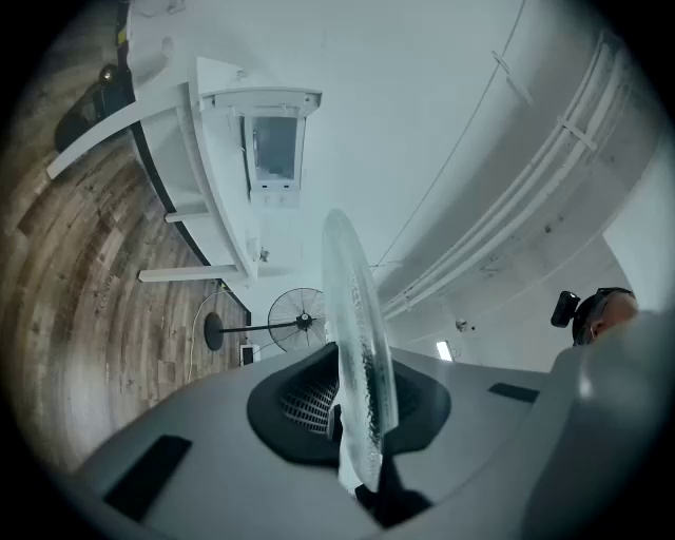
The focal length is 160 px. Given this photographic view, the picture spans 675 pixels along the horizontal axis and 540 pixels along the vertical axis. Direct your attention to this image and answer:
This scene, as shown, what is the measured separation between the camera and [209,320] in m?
1.373

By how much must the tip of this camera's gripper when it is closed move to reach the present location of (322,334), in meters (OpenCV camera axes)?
(-0.196, 0.703, 1.588)

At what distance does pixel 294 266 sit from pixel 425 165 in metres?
1.658

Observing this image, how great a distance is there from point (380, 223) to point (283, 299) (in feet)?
4.354

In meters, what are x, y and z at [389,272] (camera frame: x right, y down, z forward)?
(0.847, 0.088, 2.595)

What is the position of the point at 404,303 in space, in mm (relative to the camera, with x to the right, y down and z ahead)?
(1140, 627, 2630)

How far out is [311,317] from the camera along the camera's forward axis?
171.8 centimetres

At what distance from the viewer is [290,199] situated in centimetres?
74.7

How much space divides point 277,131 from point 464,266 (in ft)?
6.775

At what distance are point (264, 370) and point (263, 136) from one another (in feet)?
2.655

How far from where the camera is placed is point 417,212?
1.508 m

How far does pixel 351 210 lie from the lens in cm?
133.3

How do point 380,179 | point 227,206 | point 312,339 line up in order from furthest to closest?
point 312,339 > point 380,179 > point 227,206

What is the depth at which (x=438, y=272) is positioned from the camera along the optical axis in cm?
193.2

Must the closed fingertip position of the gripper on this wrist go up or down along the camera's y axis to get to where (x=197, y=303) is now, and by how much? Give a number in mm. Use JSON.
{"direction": "down", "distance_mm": 296}

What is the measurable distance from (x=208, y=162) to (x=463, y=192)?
2.010 m

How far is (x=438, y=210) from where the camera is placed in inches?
59.84

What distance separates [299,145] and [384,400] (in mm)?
802

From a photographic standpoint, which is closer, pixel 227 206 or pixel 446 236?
pixel 227 206

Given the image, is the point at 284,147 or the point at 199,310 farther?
the point at 199,310

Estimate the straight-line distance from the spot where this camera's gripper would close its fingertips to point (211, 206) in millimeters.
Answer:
542

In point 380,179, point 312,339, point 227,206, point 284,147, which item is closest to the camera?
point 227,206

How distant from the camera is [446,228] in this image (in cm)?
182.1

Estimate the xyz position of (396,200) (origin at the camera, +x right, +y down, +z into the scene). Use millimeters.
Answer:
(515, -602, 1336)

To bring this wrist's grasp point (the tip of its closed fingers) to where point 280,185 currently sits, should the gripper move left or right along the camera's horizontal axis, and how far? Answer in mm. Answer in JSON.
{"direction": "left", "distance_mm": 295}

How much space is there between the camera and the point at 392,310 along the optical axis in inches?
119.15

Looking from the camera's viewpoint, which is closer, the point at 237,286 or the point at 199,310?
the point at 199,310
